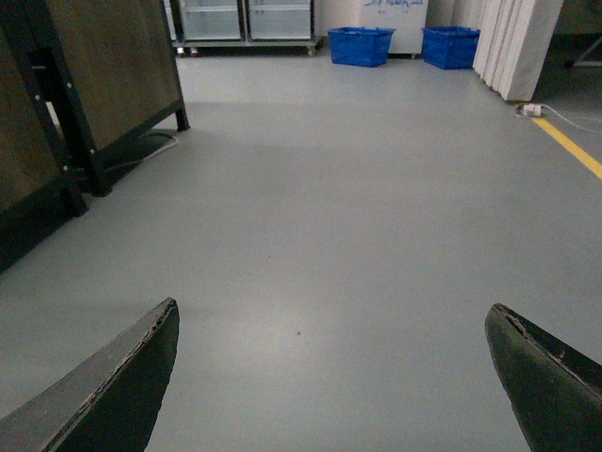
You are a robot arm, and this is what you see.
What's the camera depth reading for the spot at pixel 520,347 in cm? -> About 8.5 cm.
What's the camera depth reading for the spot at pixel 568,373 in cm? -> About 7.2 cm.
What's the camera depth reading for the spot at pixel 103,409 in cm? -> About 6.7 cm.
